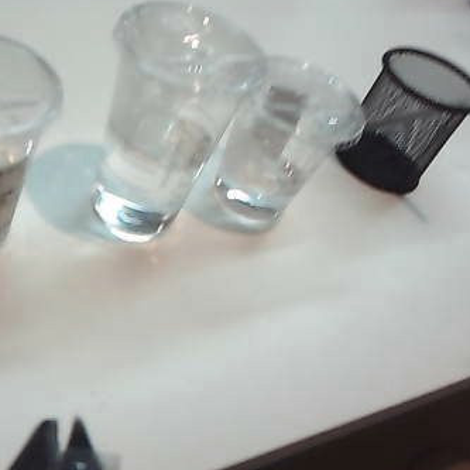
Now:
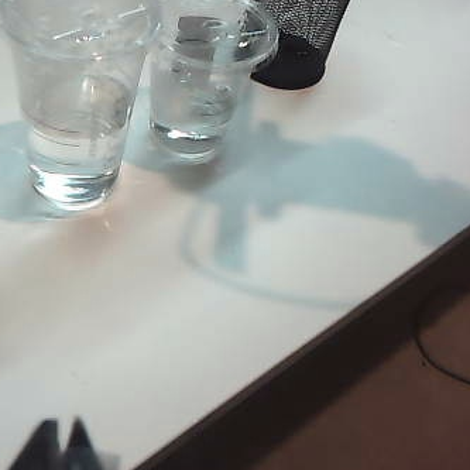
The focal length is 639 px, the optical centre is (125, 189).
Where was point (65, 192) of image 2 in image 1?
[121, 219]
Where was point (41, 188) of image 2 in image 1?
[99, 209]
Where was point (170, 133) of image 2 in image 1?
[230, 193]
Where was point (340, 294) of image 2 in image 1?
[370, 393]
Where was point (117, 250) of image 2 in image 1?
[159, 287]
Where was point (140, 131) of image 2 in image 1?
[202, 186]
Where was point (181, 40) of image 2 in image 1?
[272, 102]
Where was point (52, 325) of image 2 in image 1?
[82, 338]
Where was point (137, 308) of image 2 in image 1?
[167, 347]
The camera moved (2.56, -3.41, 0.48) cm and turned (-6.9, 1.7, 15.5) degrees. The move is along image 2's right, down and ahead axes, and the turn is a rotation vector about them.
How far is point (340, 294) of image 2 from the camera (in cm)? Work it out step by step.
In image 1: (370, 393)
Lens distortion: small
Corrected for the turn = (370, 393) rotated by (6.9, -1.7, -15.5) degrees = (377, 243)
Disparity in y = 243 - 294 = -51 px
Pixels from centre = 243 - 189 = 54 px
Depth = (focal length × move down - pixels from centre × move ahead) / disparity = (639 × (-3.41) - 54 × 0.48) / (-51) = (-2178.99 - 25.92) / (-51) = -2204.91 / (-51) = 43.2 cm
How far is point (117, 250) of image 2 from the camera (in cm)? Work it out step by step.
In image 1: (159, 287)
Lens distortion: small
Corrected for the turn = (159, 287) rotated by (6.9, -1.7, -15.5) degrees = (154, 200)
Disparity in y = 200 - 250 = -50 px
Pixels from centre = 200 - 189 = 11 px
Depth = (focal length × move down - pixels from centre × move ahead) / disparity = (639 × (-3.41) - 11 × 0.48) / (-50) = (-2178.99 - 5.28) / (-50) = -2184.27 / (-50) = 43.7 cm
